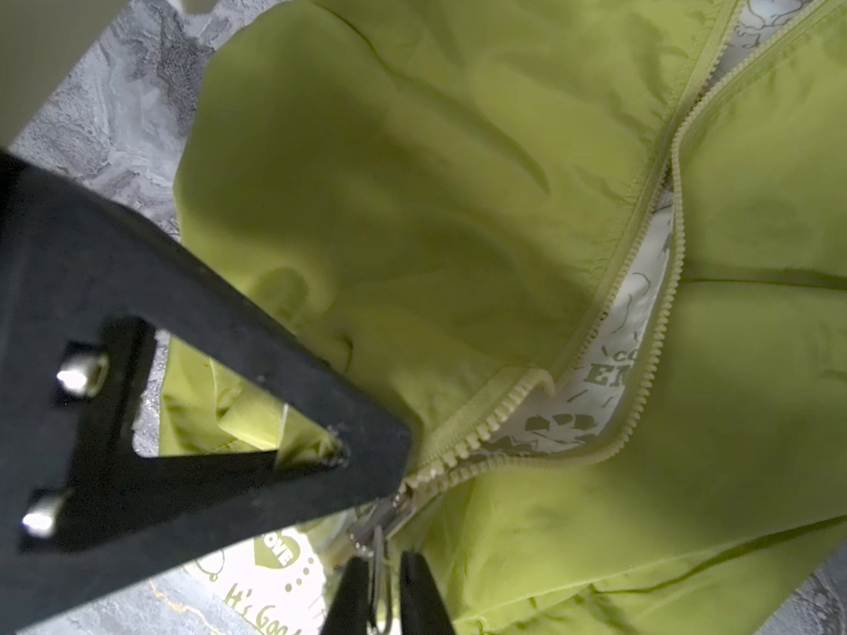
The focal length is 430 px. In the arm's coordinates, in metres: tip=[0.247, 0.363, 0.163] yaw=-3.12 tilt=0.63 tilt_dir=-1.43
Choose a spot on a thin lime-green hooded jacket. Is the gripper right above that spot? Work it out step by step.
Thin lime-green hooded jacket: pixel (458, 160)
Going straight down, the gripper lands at: (403, 485)
Error right in the image ≈ 0.033 m
Error up in the image ≈ 0.162 m
Image right, in the arm's axes = (cos(yaw), sin(yaw)) = (cos(-3.12), sin(-3.12)) = (-1.000, -0.022)
Image up, in the arm's axes = (-sin(yaw), cos(yaw)) = (0.022, -1.000)
Move = error right × image right + error up × image up = 0.033 × (-1.000, -0.022) + 0.162 × (0.022, -1.000) = (-0.029, -0.163) m
New position = tip + move = (0.247, 0.363) + (-0.029, -0.163) = (0.218, 0.200) m
Length of the move = √((-0.029)² + (-0.163)²) = 0.166 m
Lined up (within 0.02 m)? 0.166 ≥ 0.02, so no
